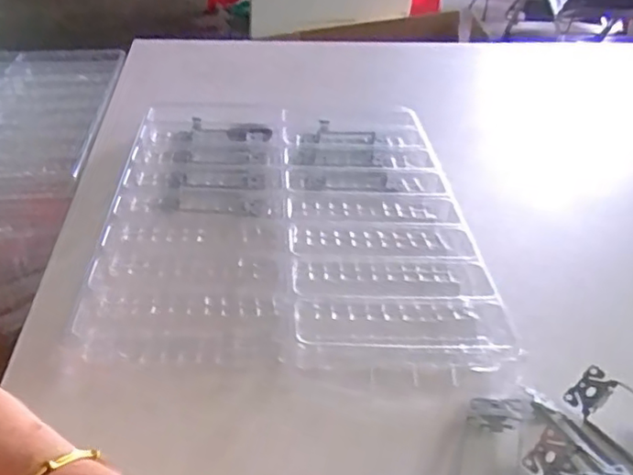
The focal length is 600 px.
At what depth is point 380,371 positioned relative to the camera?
1.531 feet

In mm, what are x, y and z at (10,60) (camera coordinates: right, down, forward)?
(-477, -277, 905)

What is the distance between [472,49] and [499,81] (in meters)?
0.09

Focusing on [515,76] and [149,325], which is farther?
[515,76]

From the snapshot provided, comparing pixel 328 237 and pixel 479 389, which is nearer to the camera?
pixel 479 389

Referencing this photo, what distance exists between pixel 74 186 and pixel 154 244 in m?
0.17

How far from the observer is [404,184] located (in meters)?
0.69

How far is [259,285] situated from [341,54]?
0.60 meters

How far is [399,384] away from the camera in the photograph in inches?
17.89

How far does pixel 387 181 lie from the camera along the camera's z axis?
27.22 inches

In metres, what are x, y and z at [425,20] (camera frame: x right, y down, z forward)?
(0.312, -0.626, 1.795)

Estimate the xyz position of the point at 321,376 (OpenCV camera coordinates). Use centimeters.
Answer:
(0.3, 10.5, 45.7)

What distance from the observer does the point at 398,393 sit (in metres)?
0.45

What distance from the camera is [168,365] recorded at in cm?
44.9

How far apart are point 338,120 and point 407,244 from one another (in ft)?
0.79

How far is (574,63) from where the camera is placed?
3.317 feet

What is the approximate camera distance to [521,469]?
0.41 m

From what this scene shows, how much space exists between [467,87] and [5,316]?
78.2 centimetres

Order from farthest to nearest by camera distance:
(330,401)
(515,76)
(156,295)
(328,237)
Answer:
(515,76), (328,237), (156,295), (330,401)

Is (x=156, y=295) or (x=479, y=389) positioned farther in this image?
(x=156, y=295)

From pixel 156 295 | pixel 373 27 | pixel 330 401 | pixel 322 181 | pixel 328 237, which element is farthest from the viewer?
pixel 373 27

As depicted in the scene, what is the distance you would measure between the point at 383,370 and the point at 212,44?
2.432 feet

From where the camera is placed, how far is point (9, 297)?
78.2cm
